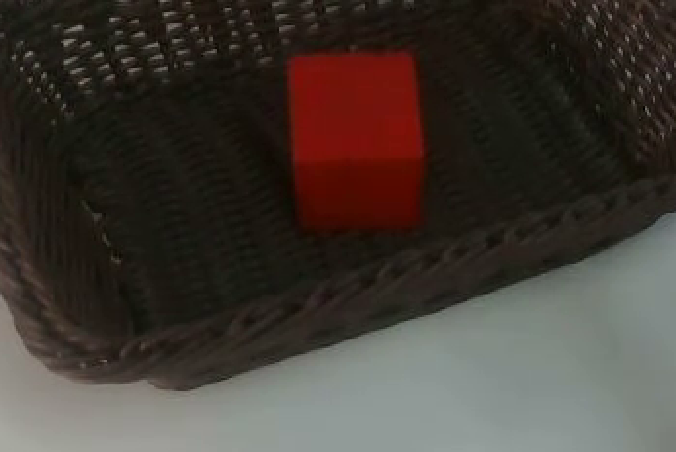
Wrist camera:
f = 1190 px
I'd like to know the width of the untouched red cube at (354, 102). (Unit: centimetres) About 4.8 cm.
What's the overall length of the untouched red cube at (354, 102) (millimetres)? About 68 mm.
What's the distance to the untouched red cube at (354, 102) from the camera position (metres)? About 0.457 m.
